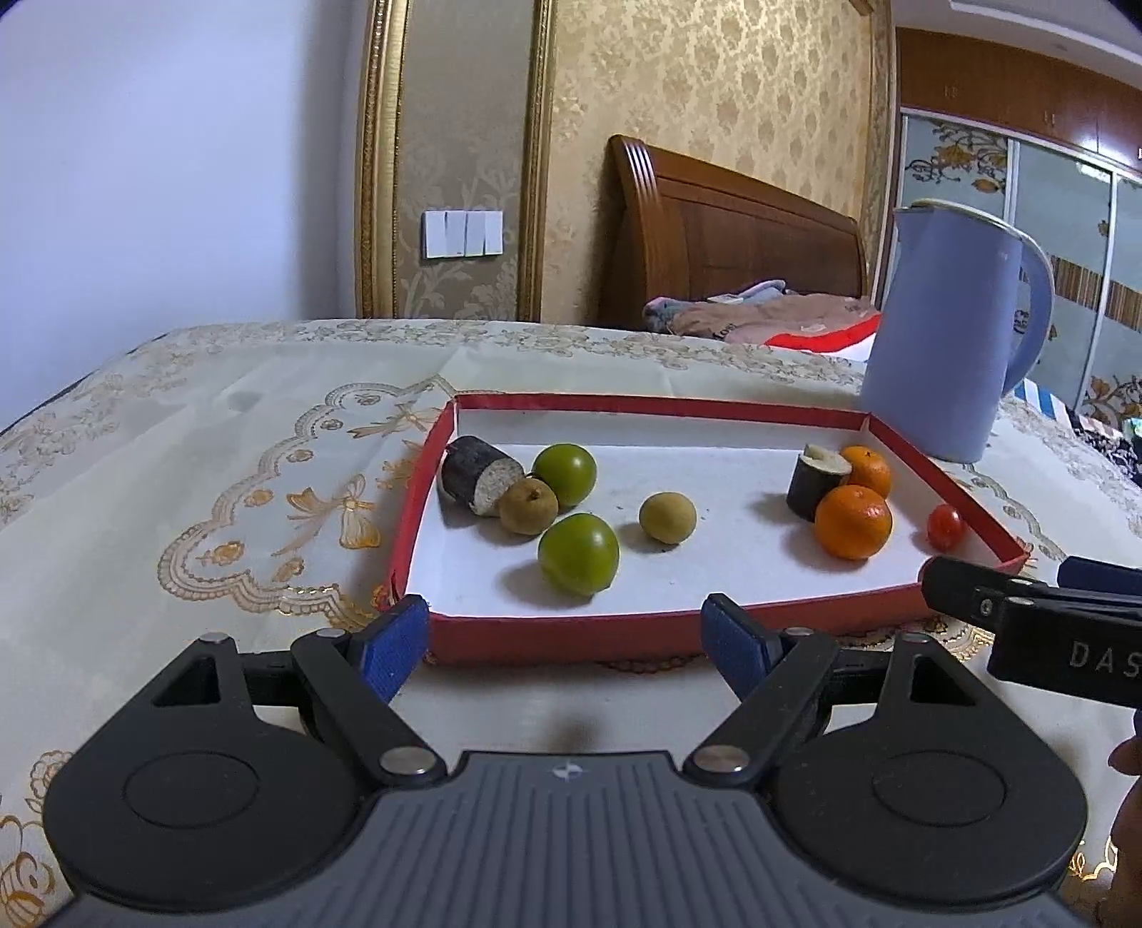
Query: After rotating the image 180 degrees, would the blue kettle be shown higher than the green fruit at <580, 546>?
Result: No.
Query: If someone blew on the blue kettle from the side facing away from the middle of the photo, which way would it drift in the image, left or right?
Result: Left.
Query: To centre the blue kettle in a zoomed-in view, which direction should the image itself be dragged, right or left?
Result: Left.
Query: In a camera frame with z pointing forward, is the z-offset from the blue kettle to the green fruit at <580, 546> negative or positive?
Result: Negative.
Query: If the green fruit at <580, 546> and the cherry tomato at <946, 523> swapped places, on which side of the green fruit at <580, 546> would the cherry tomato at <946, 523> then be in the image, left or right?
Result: Left.
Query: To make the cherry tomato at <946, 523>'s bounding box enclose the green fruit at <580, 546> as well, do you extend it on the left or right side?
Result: Left.
